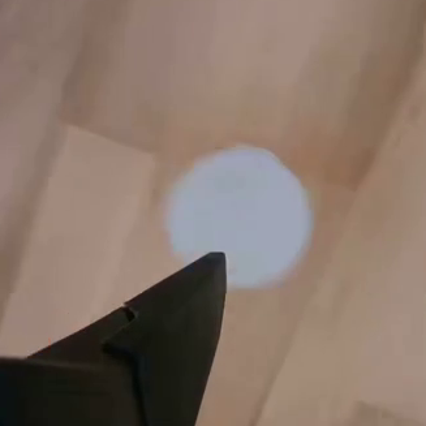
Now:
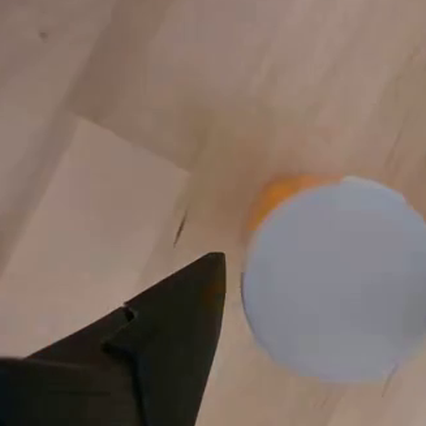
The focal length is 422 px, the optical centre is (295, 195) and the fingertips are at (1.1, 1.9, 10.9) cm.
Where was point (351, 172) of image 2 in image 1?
[281, 146]
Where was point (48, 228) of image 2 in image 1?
[55, 214]
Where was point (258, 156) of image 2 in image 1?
[207, 139]
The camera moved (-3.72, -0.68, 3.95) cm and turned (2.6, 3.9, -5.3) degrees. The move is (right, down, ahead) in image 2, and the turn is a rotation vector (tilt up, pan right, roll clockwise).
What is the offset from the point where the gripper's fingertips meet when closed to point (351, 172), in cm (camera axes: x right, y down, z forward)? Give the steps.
In image 1: (281, 146)
Lens distortion: small
Without the rotation = (281, 146) rotated by (-2.6, -3.9, 5.3) degrees = (256, 163)
Shift in x = 256 − 351 = -95 px
Pixels from centre = 256 − 295 = -39 px
Depth = (focal length × move right − pixels from centre × move ahead) ÷ shift = (422 × (-3.72) − (-39) × 3.95) ÷ (-95) = (-1569.84 − (-154.05)) ÷ (-95) = -1415.79 ÷ (-95) = 14.9 cm
Right of the camera = (x − centre x) × depth ÷ focal length = (351 − 295) × 14.9 ÷ 422 = 2.0 cm
Down from the camera = (y − centre y) × depth ÷ focal length = (172 − 195) × 14.9 ÷ 422 = -0.8 cm
From the fingertips = (right, down, depth) − fingertips = (2.0, -0.8, 14.9) − (1.1, 1.9, 10.9) = (0.9, -2.7, 4.0) cm
If I closed now, would that point be between the fingertips? no
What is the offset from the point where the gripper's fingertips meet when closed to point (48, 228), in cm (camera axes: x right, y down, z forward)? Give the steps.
In image 1: (55, 214)
Lens distortion: small
Without the rotation = (55, 214) rotated by (-2.6, -3.9, 5.3) degrees = (13, 210)
Shift in x = 13 − 48 = -35 px
Pixels from centre = 13 − 295 = -282 px
Depth = (focal length × move right − pixels from centre × move ahead) ÷ shift = (422 × (-3.72) − (-282) × 3.95) ÷ (-35) = (-1569.84 − (-1113.9)) ÷ (-35) = -455.94 ÷ (-35) = 13.0 cm
Right of the camera = (x − centre x) × depth ÷ focal length = (48 − 295) × 13.0 ÷ 422 = -7.6 cm
Down from the camera = (y − centre y) × depth ÷ focal length = (228 − 195) × 13.0 ÷ 422 = 1.0 cm
From the fingertips = (right, down, depth) − fingertips = (-7.6, 1.0, 13.0) − (1.1, 1.9, 10.9) = (-8.7, -0.9, 2.1) cm
If I closed now, would that point be between the fingertips? no
